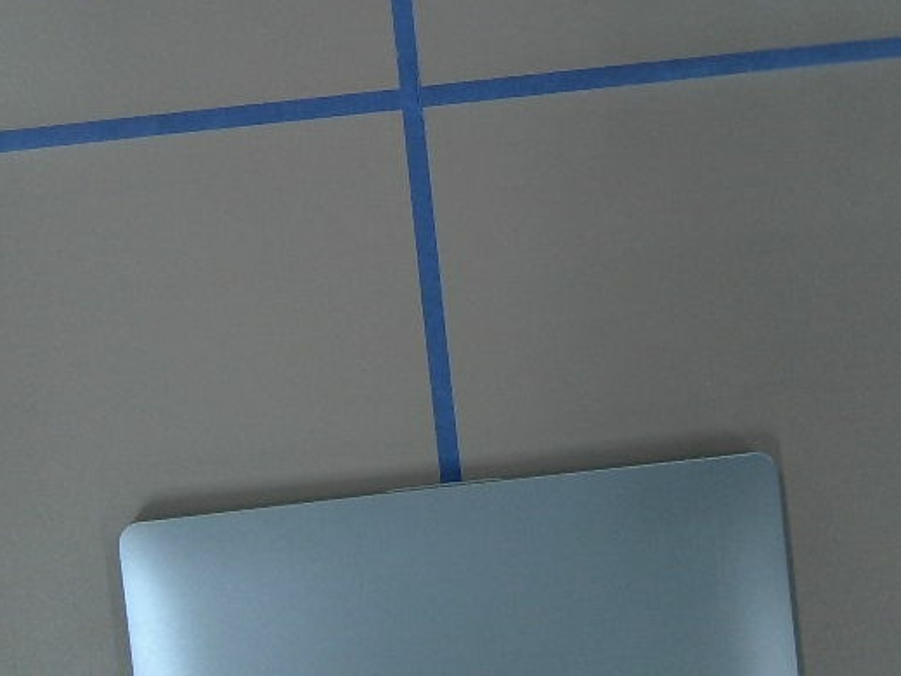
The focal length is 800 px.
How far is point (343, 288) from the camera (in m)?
0.381
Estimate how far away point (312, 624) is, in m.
0.367
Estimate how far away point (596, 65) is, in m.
0.379
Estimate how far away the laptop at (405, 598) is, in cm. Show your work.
Real span ~ 30.2 cm
Endpoints: (129, 624), (788, 563)
Span in the image = sqrt((788 - 129)**2 + (624 - 563)**2) = 662 px
Distance = focal length * real span / span in the image = 800 * 30.2 / 662 = 36.5 cm
